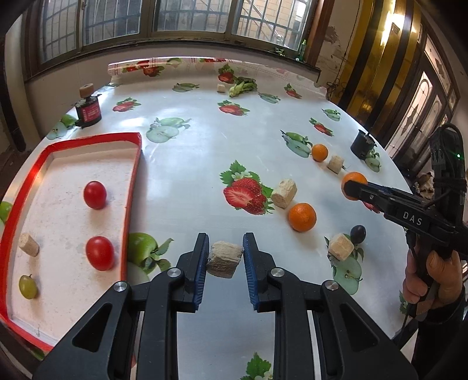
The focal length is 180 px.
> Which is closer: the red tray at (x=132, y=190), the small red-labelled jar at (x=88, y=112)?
the red tray
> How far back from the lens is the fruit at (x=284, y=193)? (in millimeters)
219 millimeters
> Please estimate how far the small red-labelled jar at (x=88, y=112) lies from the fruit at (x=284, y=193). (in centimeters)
40.8 centimeters
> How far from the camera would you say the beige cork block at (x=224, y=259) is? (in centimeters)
10.2 centimeters
